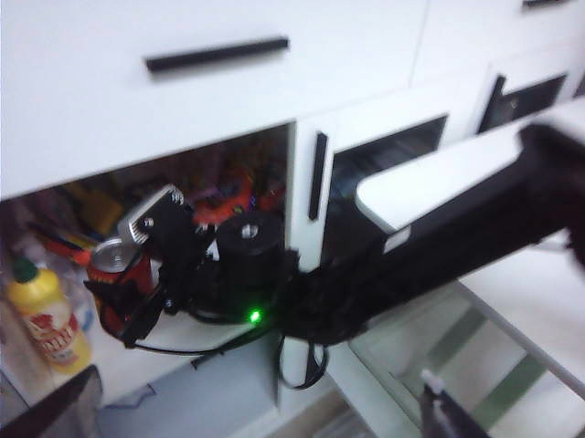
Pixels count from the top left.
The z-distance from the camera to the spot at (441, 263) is 312 mm.
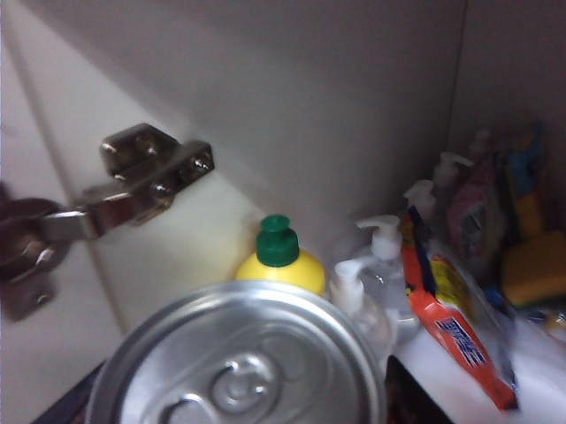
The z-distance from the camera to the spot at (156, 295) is 233 mm.
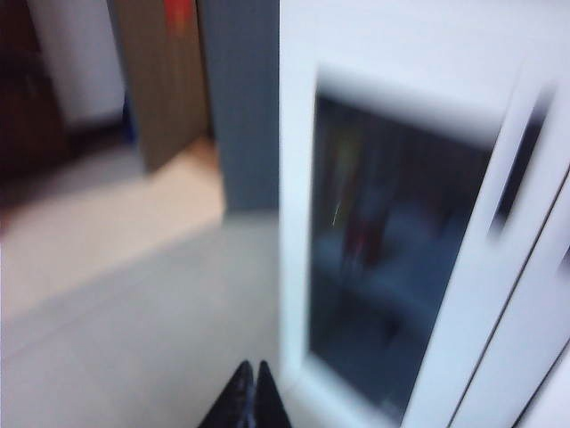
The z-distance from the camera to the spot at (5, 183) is 1859 mm.
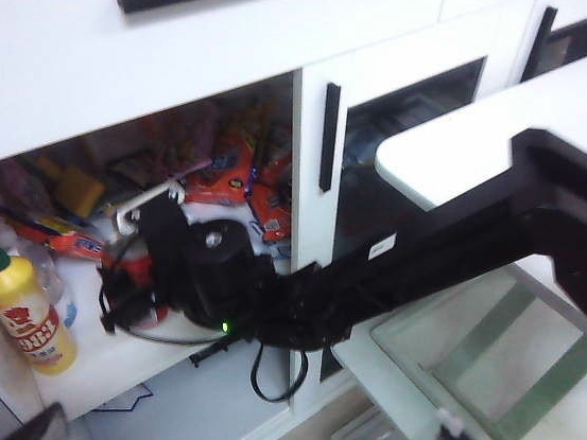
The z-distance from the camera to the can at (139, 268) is 493 mm.
